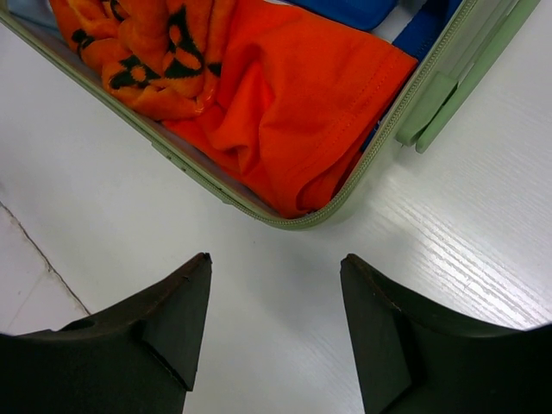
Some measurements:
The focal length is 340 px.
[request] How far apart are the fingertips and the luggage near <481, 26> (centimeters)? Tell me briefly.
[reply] Right now, the luggage near <481, 26> is 17.9 cm from the gripper tips.
